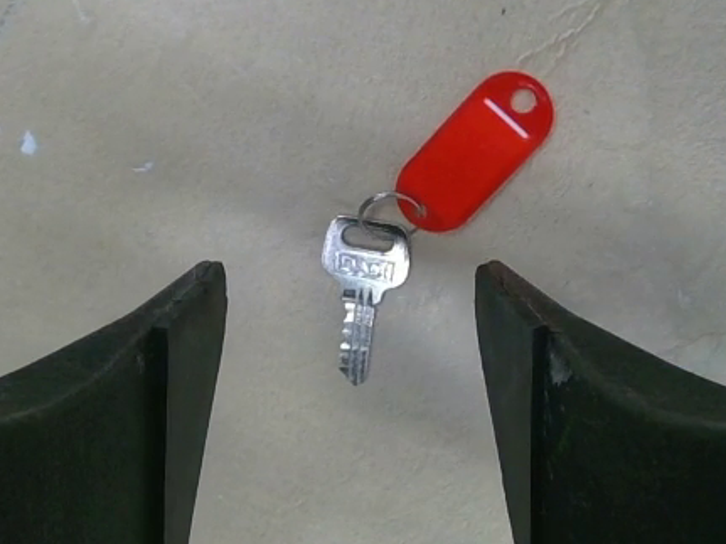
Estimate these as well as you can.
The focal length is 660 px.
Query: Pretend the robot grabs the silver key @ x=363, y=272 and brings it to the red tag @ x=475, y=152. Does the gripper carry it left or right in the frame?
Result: right
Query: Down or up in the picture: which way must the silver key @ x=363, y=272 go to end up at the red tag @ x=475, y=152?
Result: up
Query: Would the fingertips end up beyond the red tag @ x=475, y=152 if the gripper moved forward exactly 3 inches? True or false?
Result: true
